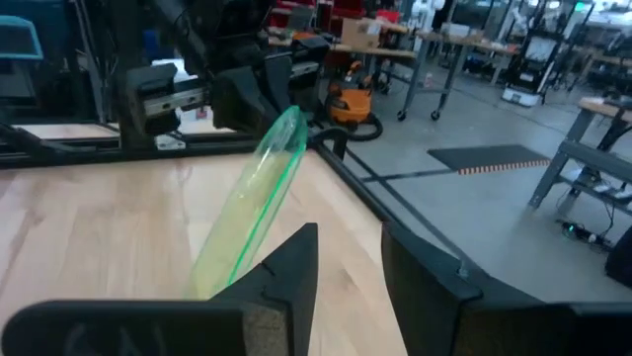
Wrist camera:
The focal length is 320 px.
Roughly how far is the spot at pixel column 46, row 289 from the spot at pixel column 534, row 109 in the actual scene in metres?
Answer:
The vector from the spot at pixel column 46, row 289 to the spot at pixel column 534, row 109 has a length of 6.27m.
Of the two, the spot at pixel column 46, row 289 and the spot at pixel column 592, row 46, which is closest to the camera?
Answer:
In this photo, of the spot at pixel column 46, row 289 and the spot at pixel column 592, row 46, the one closer to the camera is the spot at pixel column 46, row 289.
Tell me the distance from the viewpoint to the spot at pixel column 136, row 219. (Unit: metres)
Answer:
The distance from the camera to the spot at pixel column 136, row 219 is 0.45m.
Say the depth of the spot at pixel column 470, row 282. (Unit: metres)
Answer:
In camera coordinates, the spot at pixel column 470, row 282 has a depth of 0.06m.
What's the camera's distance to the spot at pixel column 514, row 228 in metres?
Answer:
The spot at pixel column 514, row 228 appears at a camera distance of 2.19m.
